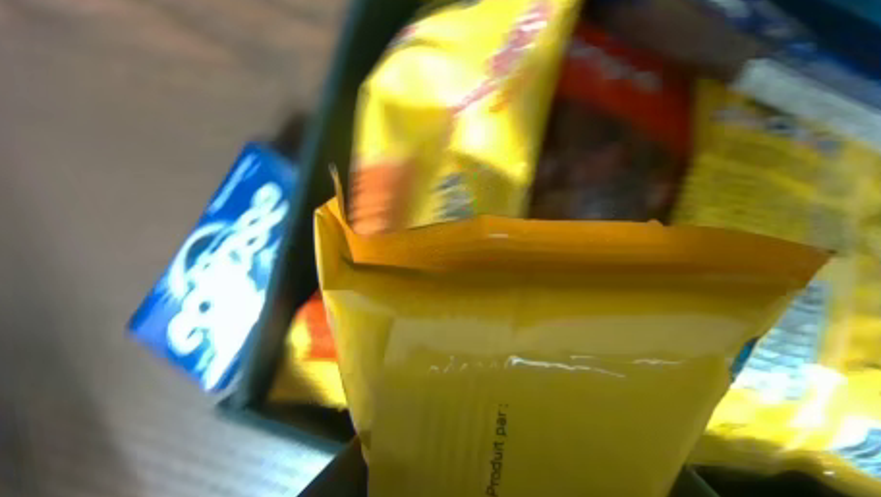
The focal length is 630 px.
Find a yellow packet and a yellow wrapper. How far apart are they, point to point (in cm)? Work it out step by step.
Yellow packet: at (454, 99), depth ≈ 13.8 cm
Yellow wrapper: at (849, 407), depth ≈ 15.1 cm
Gap across the image ≈ 11.8 cm
Depth gap = 15.1 - 13.8 = 1.3 cm
Straight-line distance = √(gap across the image² + depth gap²) = √(11.8² + 1.3²) = 11.9 cm
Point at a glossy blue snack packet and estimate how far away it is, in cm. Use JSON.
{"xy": [196, 316], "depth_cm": 20.0}
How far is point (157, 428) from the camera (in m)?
0.23
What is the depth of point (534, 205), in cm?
16.7
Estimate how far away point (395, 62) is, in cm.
13.7
